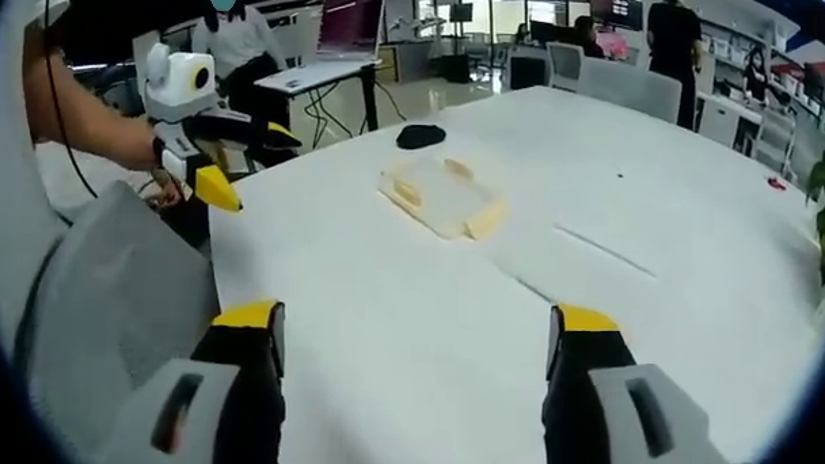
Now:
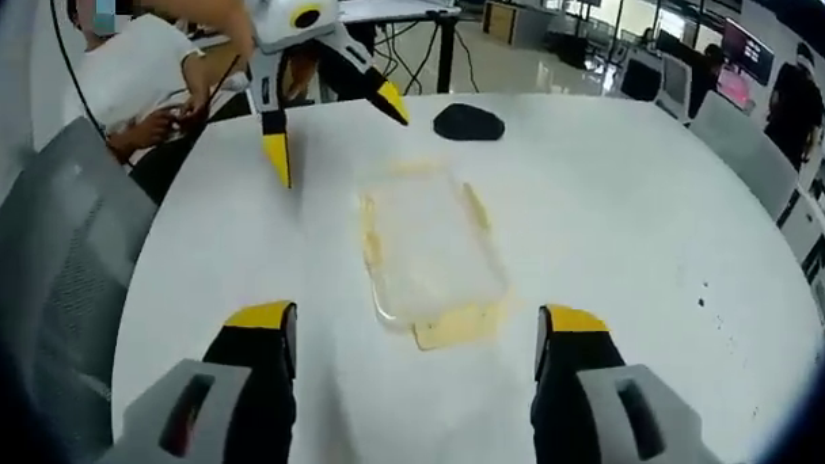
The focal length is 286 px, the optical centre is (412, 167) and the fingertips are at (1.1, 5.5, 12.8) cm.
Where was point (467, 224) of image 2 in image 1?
[456, 182]
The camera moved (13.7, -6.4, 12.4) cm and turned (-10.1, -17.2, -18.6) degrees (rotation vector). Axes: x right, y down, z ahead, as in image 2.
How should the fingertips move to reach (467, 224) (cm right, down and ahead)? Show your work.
Match in image 1: (456, 182)
Lens distortion: small
Without the rotation = (456, 182) rotated by (10.1, 17.2, 18.6) degrees = (550, 160)
Parallax in x = 550 − 467 = 83 px
Pixels from centre = 550 − 412 = 138 px
Depth = (focal length × move right − pixels from centre × move ahead) / parallax = (286 × 13.7 − 138 × 12.4) / 83 = (3918.2 − 1711.2) / 83 = 2207 / 83 = 26.6 cm
Right of the camera ≈ 5.3 cm
Down from the camera ≈ 5.5 cm
Offset = (right, down, depth) − fingertips = (5.3, 5.5, 26.6) − (1.1, 5.5, 12.8) = (4.2, 0.0, 13.8) cm
Would closing now pinch that exact spot? no
